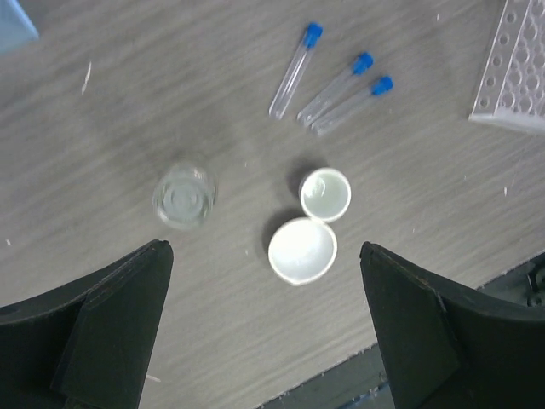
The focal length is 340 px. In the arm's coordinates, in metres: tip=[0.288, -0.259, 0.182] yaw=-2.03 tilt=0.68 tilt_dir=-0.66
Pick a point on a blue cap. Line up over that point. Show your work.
Blue cap: pixel (315, 30)
Where the gripper would land: (238, 187)
Gap right in the picture ≈ 0.064 m
Gap up in the picture ≈ 0.134 m
Picture right, in the arm's axes = (cos(yaw), sin(yaw)) = (cos(-2.03), sin(-2.03)) = (-0.443, -0.896)
Picture up, in the arm's axes = (-sin(yaw), cos(yaw)) = (0.896, -0.443)
Move = gap right × picture right + gap up × picture up = 0.064 × (-0.443, -0.896) + 0.134 × (0.896, -0.443) = (0.092, -0.117) m
Target = tip + move = (0.288, -0.259) + (0.092, -0.117) = (0.380, -0.376) m
Distance to move = √(0.092² + (-0.117)²) = 0.149 m
Lined up before the move (within 0.02 m)? 0.149 ≥ 0.02, so no
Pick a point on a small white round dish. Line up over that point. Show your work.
Small white round dish: pixel (303, 244)
Where the gripper would land: (238, 187)
Gap right in the picture ≈ 0.060 m
Gap up in the picture ≈ -0.055 m
Picture right, in the arm's axes = (cos(yaw), sin(yaw)) = (cos(-2.03), sin(-2.03)) = (-0.443, -0.896)
Picture up, in the arm's axes = (-sin(yaw), cos(yaw)) = (0.896, -0.443)
Move = gap right × picture right + gap up × picture up = 0.060 × (-0.443, -0.896) + (-0.055) × (0.896, -0.443) = (-0.076, -0.029) m
Target = tip + move = (0.288, -0.259) + (-0.076, -0.029) = (0.212, -0.288) m
Distance to move = √((-0.076)² + (-0.029)²) = 0.081 m
Lined up before the move (within 0.02 m)? 0.081 ≥ 0.02, so no
